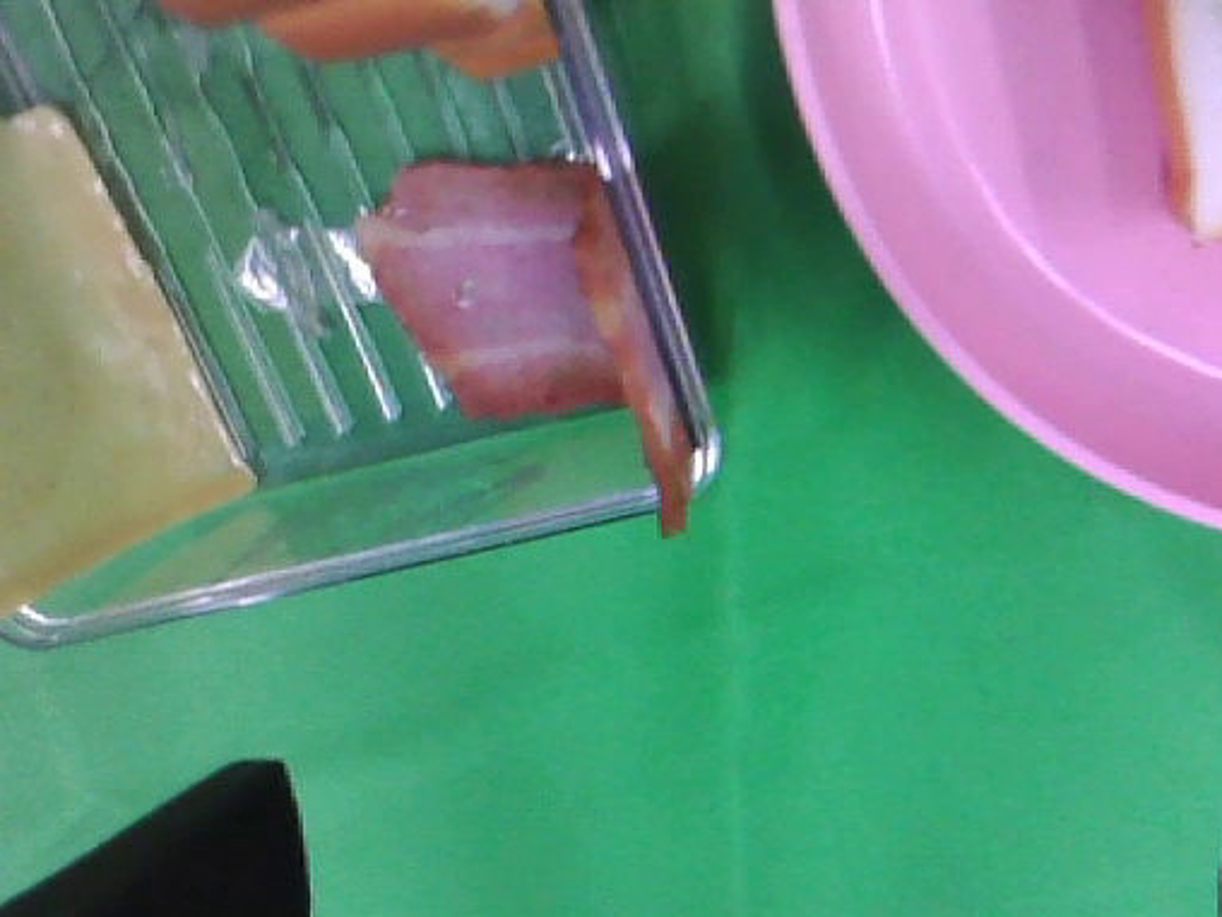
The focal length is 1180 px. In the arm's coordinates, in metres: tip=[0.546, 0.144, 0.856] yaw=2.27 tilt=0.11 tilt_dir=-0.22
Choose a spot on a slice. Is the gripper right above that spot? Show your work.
Slice: pixel (119, 451)
Where the gripper would land: (808, 423)
Gap right in the image ≈ -0.131 m
Gap up in the image ≈ -0.006 m
Image right, in the arm's axes = (cos(yaw), sin(yaw)) = (cos(2.27), sin(2.27)) = (-0.644, 0.765)
Image up, in the arm's axes = (-sin(yaw), cos(yaw)) = (-0.765, -0.644)
Move = gap right × image right + gap up × image up = -0.131 × (-0.644, 0.765) + (-0.006) × (-0.765, -0.644) = (0.089, -0.096) m
Goal = tip + move = (0.546, 0.144) + (0.089, -0.096) = (0.635, 0.048) m
Length of the move = √(0.089² + (-0.096)²) = 0.131 m
Lined up (within 0.02 m)? 0.131 ≥ 0.02, so no
